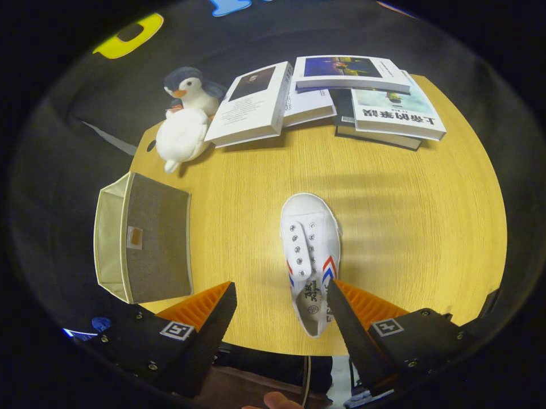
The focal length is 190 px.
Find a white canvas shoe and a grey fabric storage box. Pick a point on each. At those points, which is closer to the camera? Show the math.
White canvas shoe: at (310, 256), depth ≈ 24.7 cm
Grey fabric storage box: at (145, 245), depth ≈ 27.9 cm
Depths: 24.7 < 27.9
Closer to the camera: white canvas shoe
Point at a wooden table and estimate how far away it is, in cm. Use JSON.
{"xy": [412, 227], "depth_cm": 25.3}
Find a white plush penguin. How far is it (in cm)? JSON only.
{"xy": [184, 119], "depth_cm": 34.4}
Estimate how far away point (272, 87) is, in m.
0.305
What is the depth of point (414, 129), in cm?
22.4
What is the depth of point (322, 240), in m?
0.249
